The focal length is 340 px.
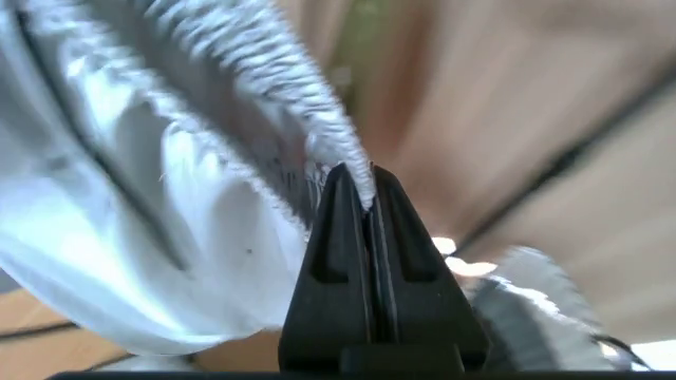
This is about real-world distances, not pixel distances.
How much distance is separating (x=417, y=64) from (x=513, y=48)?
0.168m

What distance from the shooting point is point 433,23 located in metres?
0.590

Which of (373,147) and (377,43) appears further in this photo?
(373,147)

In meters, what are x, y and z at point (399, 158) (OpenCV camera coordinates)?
(0.172, -0.083, 0.922)

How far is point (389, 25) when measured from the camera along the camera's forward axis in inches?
24.42

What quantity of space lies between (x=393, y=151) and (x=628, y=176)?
1.676 ft

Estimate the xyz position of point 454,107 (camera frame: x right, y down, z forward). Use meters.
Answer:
(0.251, -0.175, 0.723)

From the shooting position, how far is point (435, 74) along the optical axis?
2.203 feet

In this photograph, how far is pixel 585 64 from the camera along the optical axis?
56.0 cm

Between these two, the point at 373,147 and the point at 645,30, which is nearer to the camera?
the point at 645,30

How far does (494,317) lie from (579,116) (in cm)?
46.4

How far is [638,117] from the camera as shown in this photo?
603mm

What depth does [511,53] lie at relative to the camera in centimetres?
58.5

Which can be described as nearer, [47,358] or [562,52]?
[562,52]

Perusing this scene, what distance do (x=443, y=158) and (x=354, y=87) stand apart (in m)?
0.291

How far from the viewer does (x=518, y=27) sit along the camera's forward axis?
547 millimetres

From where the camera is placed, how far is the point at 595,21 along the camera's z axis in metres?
0.505

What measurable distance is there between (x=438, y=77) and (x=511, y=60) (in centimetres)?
13.1

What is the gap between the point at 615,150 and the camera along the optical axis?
0.677m

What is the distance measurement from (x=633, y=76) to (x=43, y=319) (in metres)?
1.370

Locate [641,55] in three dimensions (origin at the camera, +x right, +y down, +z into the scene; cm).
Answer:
(47.0, -20.7, 52.2)
